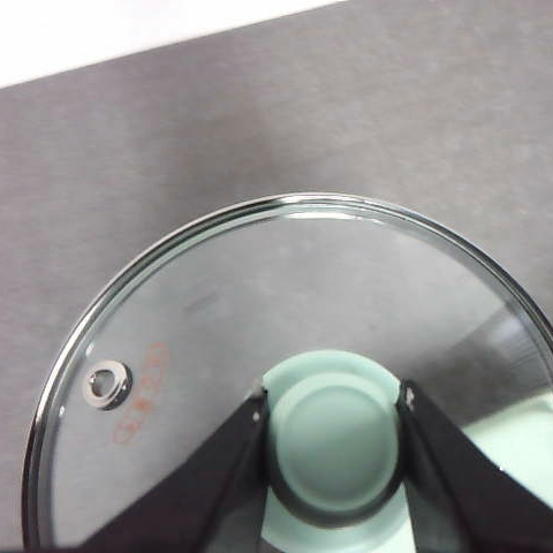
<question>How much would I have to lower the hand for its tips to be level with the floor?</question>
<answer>approx. 0.240 m</answer>
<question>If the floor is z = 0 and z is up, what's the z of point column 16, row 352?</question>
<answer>approx. 0.000 m</answer>
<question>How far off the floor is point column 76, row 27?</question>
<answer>approx. 0.017 m</answer>
